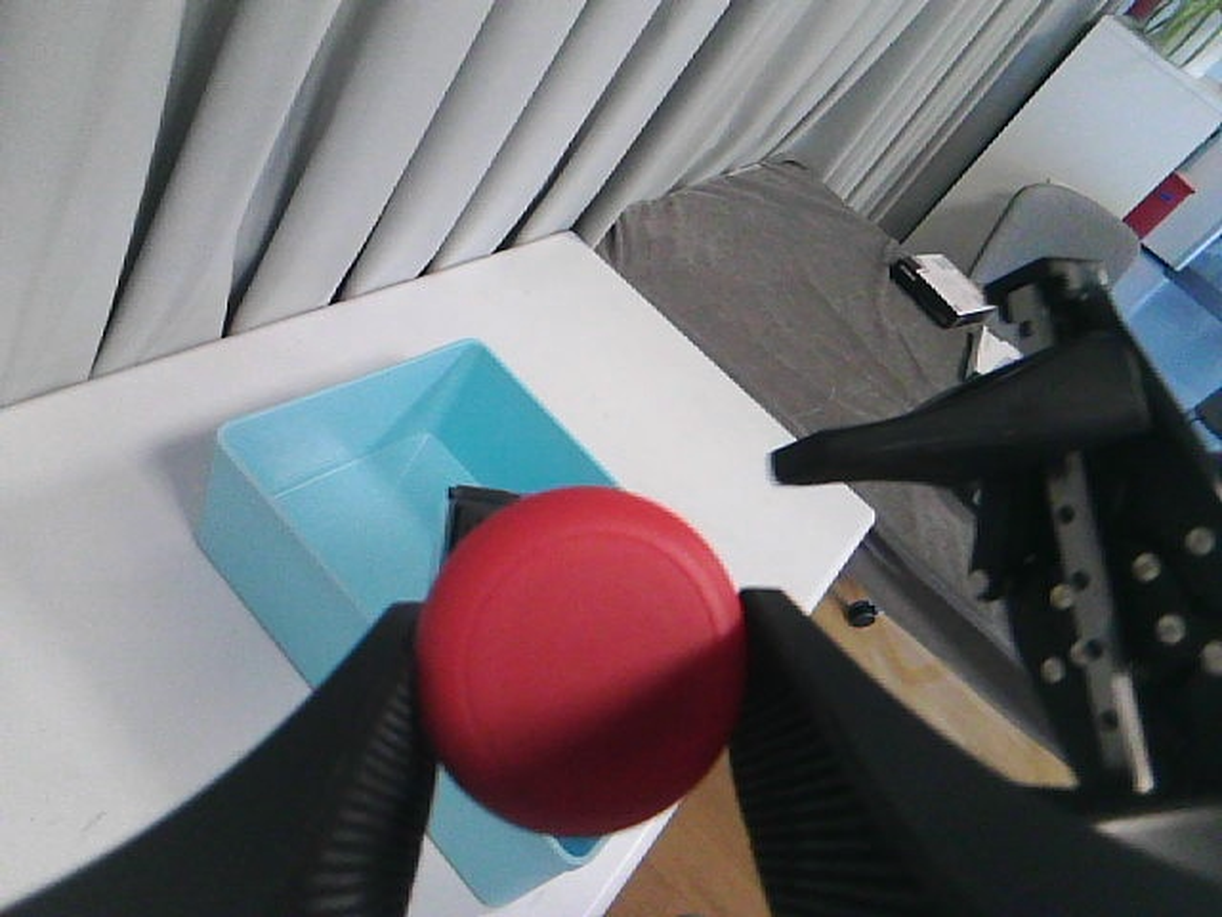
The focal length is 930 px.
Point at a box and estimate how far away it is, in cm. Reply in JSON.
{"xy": [325, 507], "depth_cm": 66.0}
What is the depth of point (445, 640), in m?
0.101
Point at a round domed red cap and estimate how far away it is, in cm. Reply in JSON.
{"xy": [583, 639], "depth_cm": 10.2}
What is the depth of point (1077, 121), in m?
2.002
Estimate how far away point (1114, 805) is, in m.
0.199
